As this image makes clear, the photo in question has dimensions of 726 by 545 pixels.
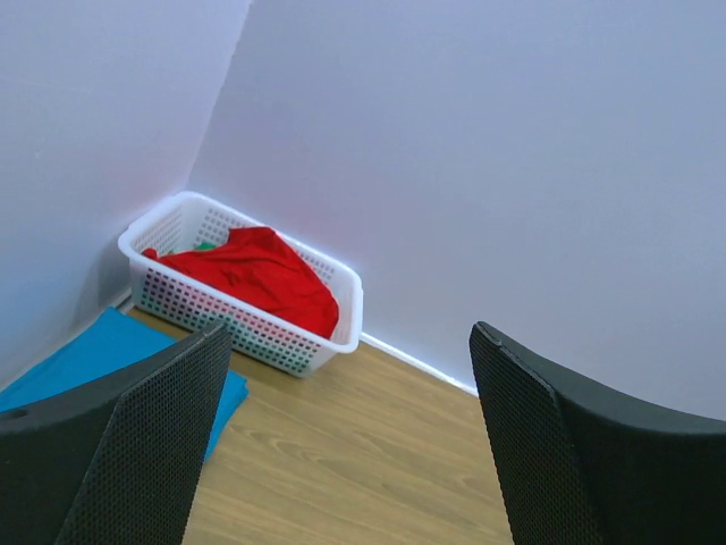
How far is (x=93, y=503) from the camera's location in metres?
0.077

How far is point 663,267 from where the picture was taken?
2.577 ft

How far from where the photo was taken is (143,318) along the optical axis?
2.039 ft

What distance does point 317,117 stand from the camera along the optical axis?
72.0 cm

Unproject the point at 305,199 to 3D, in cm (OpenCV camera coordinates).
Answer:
(-10.6, -13.8, 78.3)

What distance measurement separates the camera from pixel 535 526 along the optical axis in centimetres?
9.5

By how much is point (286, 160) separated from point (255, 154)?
0.174ft

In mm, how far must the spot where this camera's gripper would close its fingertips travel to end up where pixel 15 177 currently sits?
356

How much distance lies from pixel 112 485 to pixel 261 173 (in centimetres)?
73.3

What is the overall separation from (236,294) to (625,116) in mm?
665

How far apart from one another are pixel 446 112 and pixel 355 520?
1.944 ft

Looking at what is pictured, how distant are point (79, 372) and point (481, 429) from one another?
2.100ft

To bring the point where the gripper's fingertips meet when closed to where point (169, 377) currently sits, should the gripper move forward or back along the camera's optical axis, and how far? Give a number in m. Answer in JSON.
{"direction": "back", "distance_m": 0.044}

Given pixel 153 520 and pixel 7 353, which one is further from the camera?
pixel 7 353

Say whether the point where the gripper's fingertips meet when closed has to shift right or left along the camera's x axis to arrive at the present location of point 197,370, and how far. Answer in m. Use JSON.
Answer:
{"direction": "left", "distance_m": 0.040}

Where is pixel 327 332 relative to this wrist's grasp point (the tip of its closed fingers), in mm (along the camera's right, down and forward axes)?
(-56, 69, 569)

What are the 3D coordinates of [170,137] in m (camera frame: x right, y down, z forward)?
(-0.272, -0.195, 0.615)

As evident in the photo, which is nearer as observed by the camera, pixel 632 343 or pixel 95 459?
pixel 95 459

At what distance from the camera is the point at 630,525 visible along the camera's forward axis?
0.064 metres

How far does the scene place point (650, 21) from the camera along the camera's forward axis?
620 millimetres

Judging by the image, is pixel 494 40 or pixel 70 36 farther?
pixel 494 40

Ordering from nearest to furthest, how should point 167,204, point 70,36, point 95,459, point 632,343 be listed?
1. point 95,459
2. point 70,36
3. point 167,204
4. point 632,343

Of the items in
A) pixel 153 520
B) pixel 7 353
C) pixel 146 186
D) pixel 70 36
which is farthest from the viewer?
pixel 146 186

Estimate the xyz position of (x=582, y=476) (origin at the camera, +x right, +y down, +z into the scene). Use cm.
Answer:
(3.6, 3.3, 7.4)

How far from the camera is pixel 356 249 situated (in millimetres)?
817

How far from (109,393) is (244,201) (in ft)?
2.440

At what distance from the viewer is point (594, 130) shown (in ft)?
2.270
